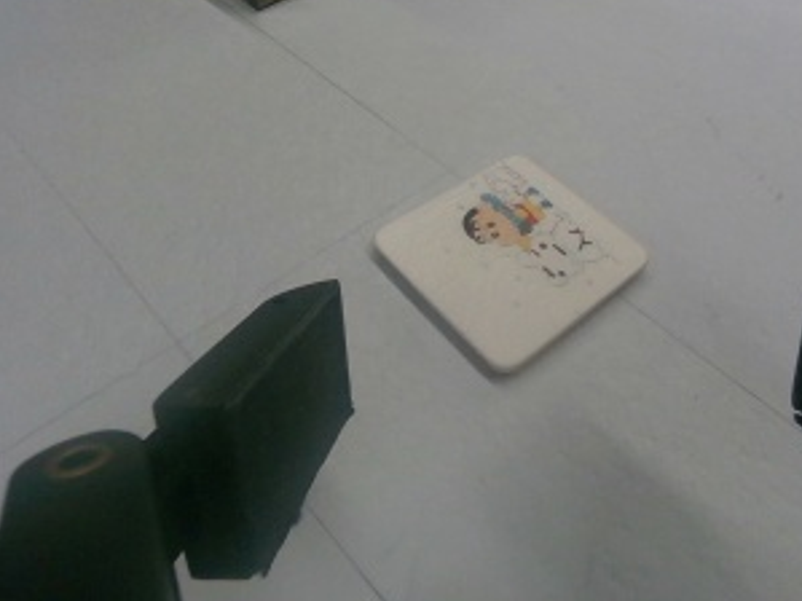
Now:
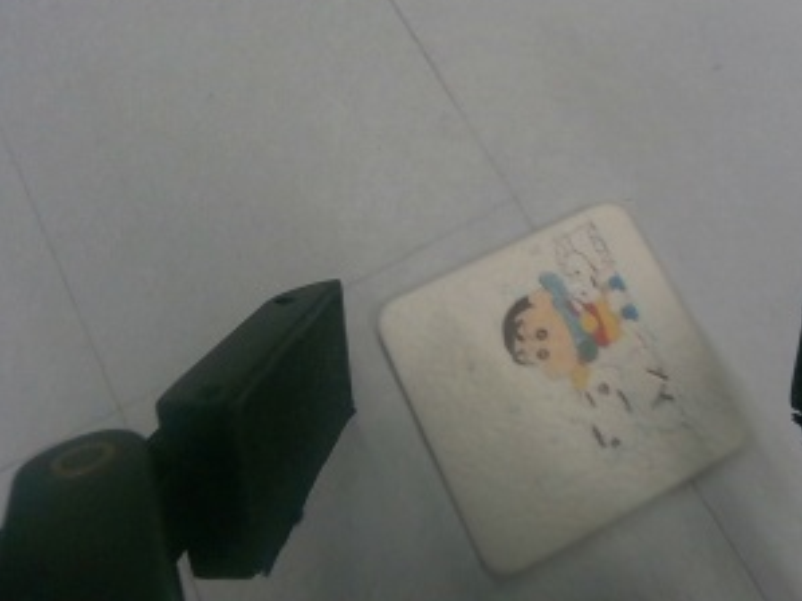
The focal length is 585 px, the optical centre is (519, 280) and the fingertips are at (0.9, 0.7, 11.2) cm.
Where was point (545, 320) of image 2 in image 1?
[491, 217]
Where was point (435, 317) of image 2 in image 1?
[414, 229]
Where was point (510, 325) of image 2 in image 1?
[468, 224]
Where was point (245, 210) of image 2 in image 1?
[258, 207]
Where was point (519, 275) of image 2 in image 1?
[466, 198]
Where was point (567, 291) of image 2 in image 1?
[501, 200]
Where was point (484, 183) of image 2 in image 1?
[427, 167]
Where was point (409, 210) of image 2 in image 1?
[378, 188]
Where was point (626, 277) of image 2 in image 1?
[537, 187]
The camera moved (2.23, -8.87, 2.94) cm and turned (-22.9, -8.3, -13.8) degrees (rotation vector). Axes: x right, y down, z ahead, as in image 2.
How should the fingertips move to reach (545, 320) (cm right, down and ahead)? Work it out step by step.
Match in image 1: (491, 217)
Lens distortion: small
With the camera's turn undone = (491, 217) rotated by (22.9, 8.3, 13.8) degrees = (628, -39)
Parallax in y = -39 - 320 = -359 px
Pixels from centre = -39 - 280 = -319 px
Depth = (focal length × move down - pixels from centre × move ahead) / parallax = (585 × (-8.87) - (-319) × 2.94) / (-359) = (-5188.95 - (-937.86)) / (-359) = -4251.09 / (-359) = 11.8 cm
Right of the camera = (x - centre x) × depth / focal length = (545 - 519) × 11.8 / 585 = 0.5 cm
Down from the camera = (y - centre y) × depth / focal length = (320 - 280) × 11.8 / 585 = 0.8 cm
From the fingertips = (right, down, depth) - fingertips = (0.5, 0.8, 11.8) - (0.9, 0.7, 11.2) = (-0.4, 0.1, 0.6) cm
Between the fingers? yes
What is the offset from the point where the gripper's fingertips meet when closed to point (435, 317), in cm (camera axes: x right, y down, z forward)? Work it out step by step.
Match in image 1: (414, 229)
Lens distortion: small
With the camera's turn undone = (414, 229) rotated by (22.9, 8.3, 13.8) degrees = (540, -42)
Parallax in y = -42 - 317 = -359 px
Pixels from centre = -42 - 280 = -322 px
Depth = (focal length × move down - pixels from centre × move ahead) / parallax = (585 × (-8.87) - (-322) × 2.94) / (-359) = (-5188.95 - (-946.68)) / (-359) = -4242.27 / (-359) = 11.8 cm
Right of the camera = (x - centre x) × depth / focal length = (435 - 519) × 11.8 / 585 = -1.7 cm
Down from the camera = (y - centre y) × depth / focal length = (317 - 280) × 11.8 / 585 = 0.7 cm
From the fingertips = (right, down, depth) - fingertips = (-1.7, 0.7, 11.8) - (0.9, 0.7, 11.2) = (-2.6, 0.0, 0.6) cm
Between the fingers? maybe
